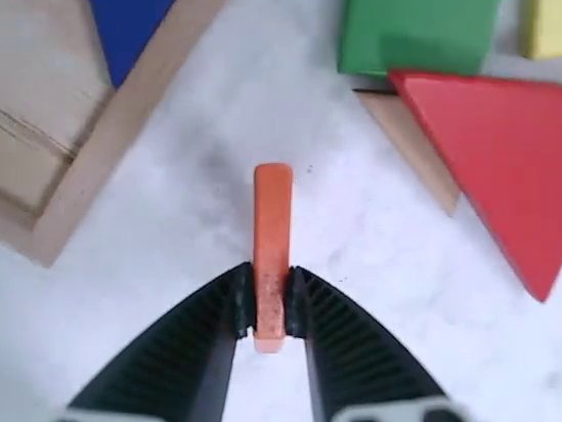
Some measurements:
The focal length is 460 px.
**Question:** Along the viewing direction, how far away is the spot at pixel (x=188, y=0), in centimetres? Answer in JSON.
**Answer:** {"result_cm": 11.6}

**Question:** Identify the one closer to the camera: the spot at pixel (x=483, y=0) or the spot at pixel (x=165, y=186). Answer in JSON.
**Answer:** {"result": "spot at pixel (x=483, y=0)"}

**Question:** Distance from camera to the spot at pixel (x=465, y=312) minus distance to the spot at pixel (x=449, y=62): what is it, in centimetres? Answer in JSON.
**Answer:** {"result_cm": 4.1}

**Question:** Tell me the distance from the viewpoint to the spot at pixel (x=6, y=252). Measure in centimetres. Answer in JSON.
**Answer:** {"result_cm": 15.3}

**Question:** Quick sanity check: the spot at pixel (x=81, y=88) more than 30 cm out from the camera? Answer in JSON.
**Answer:** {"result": false}

**Question:** I want to know how far the spot at pixel (x=165, y=186) is from the spot at pixel (x=465, y=312). Measure in centimetres. Answer in JSON.
**Answer:** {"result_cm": 10.8}

